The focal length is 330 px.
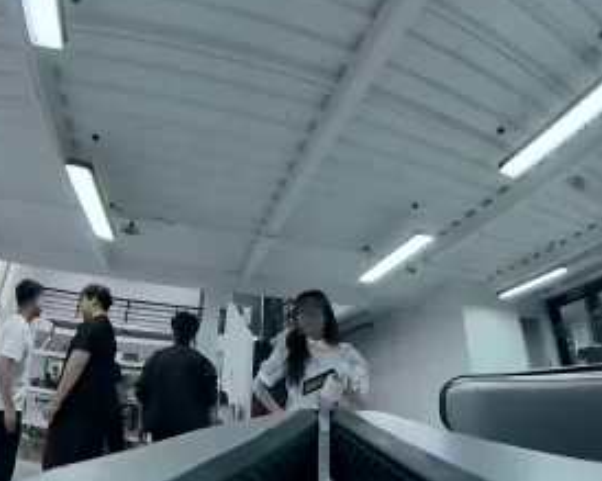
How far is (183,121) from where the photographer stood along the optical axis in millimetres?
2370

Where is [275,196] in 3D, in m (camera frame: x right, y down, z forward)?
(-0.252, -0.437, 3.267)

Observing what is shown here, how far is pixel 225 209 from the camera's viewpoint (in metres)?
3.456

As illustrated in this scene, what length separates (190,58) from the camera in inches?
74.86

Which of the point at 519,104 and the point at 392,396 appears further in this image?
the point at 392,396

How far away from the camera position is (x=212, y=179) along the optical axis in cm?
300.0

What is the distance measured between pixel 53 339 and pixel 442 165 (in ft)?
17.118

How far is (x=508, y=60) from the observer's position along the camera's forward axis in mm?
1808

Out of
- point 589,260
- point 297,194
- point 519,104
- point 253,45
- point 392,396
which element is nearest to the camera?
point 253,45

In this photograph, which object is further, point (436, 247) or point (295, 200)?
point (436, 247)

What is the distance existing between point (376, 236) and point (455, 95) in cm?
204.6

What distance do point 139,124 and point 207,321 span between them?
2.935m

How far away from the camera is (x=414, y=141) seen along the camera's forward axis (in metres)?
2.525

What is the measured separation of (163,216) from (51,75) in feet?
6.254

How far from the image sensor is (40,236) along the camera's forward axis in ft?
12.548

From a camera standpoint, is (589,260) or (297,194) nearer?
(297,194)

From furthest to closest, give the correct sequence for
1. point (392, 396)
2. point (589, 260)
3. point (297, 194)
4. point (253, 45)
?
1. point (392, 396)
2. point (589, 260)
3. point (297, 194)
4. point (253, 45)

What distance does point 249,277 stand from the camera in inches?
185.37

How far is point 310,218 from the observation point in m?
3.552

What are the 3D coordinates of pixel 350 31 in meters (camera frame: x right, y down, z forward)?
(0.279, -1.239, 1.769)

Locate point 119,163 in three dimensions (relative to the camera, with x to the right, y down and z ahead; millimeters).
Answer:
(-1616, -689, 2748)

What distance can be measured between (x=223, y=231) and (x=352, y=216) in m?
1.486

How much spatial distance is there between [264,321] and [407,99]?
625.3cm
